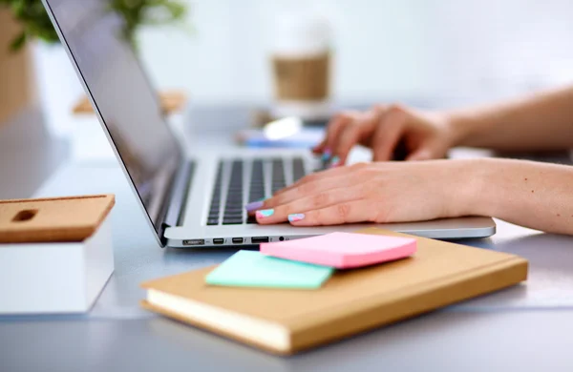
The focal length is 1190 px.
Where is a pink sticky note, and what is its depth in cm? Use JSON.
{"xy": [343, 250], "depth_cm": 73.6}
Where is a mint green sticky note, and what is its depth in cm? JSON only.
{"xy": [267, 272], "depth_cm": 72.9}
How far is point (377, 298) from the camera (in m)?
0.70
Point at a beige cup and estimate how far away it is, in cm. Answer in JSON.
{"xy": [302, 77], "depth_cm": 152.7}
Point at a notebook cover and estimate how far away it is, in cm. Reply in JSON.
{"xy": [353, 294], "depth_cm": 70.2}
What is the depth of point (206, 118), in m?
1.48
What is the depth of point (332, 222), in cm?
86.0
